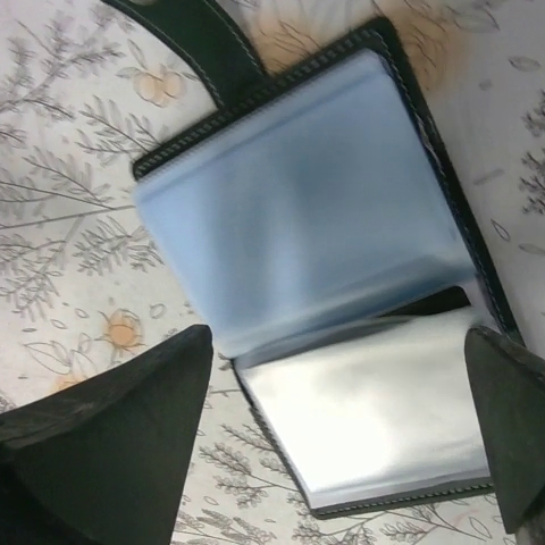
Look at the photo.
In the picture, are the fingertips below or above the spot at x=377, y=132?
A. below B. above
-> A
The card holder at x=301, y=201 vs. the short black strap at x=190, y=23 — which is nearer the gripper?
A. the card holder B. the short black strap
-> A
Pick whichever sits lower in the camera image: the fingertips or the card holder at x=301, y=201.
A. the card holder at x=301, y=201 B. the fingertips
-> B
